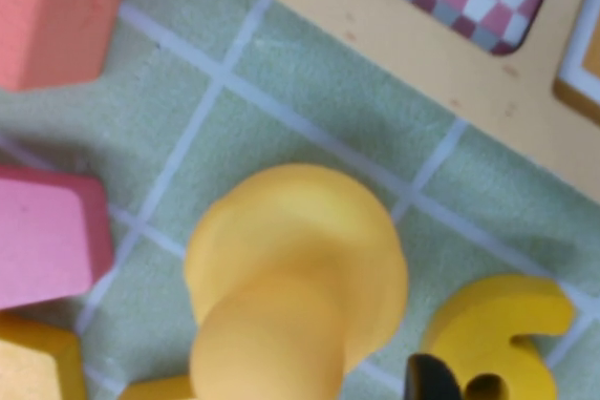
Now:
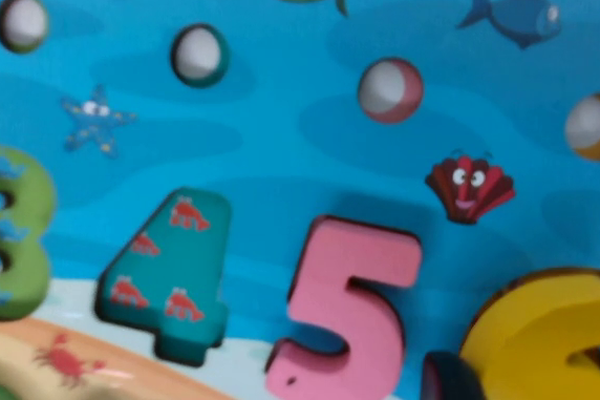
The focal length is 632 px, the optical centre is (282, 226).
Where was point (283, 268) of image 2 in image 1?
out of view
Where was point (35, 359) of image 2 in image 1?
out of view
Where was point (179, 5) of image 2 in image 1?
out of view
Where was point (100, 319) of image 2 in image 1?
out of view
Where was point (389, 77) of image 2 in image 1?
out of view
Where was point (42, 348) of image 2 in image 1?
out of view
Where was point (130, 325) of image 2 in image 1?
out of view
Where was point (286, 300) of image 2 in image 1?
out of view
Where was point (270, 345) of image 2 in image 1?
out of view
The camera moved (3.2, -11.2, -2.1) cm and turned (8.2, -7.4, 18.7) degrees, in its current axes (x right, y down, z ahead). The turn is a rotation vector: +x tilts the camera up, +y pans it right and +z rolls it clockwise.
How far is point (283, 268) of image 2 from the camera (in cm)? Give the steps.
Same point in image 1: out of view, so can't triangulate
Estimated depth ≈ 13.1 cm
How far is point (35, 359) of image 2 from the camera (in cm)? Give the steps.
Same point in image 1: out of view, so can't triangulate
Estimated depth ≈ 14.4 cm
